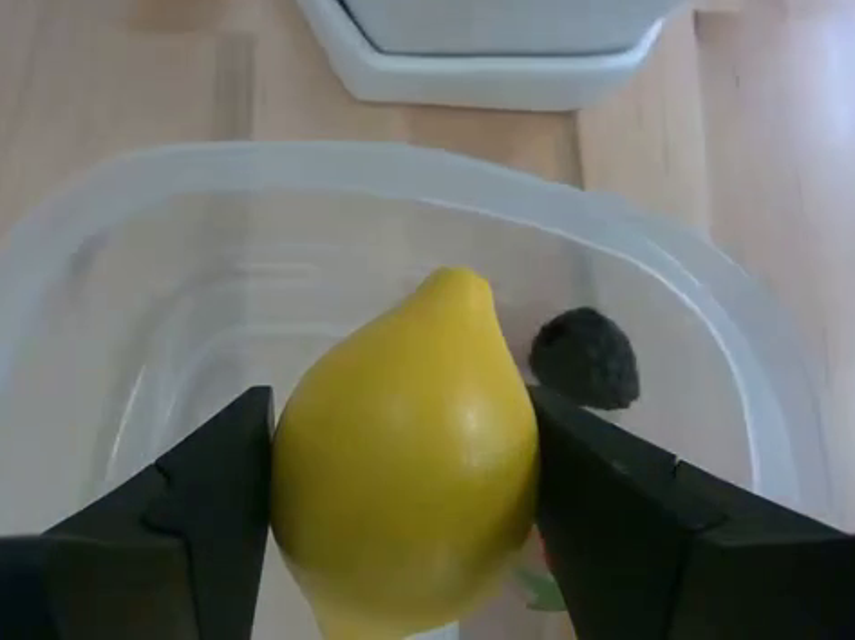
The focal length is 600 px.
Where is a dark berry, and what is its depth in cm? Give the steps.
Position in the image: (586, 357)
Endpoints: (539, 330), (639, 387)
Span in the image = √((639 − 539)² + (387 − 330)²) = 115 px
Physical span ≈ 2.7 cm
Distance from the camera = focal length × physical span / span in the image = 600 × 2.7 / 115 = 14.1 cm
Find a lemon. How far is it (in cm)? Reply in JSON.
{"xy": [402, 449], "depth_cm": 8.4}
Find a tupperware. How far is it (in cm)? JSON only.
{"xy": [51, 277], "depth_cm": 15.8}
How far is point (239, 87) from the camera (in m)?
0.167
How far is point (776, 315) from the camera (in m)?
0.158
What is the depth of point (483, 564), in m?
0.087
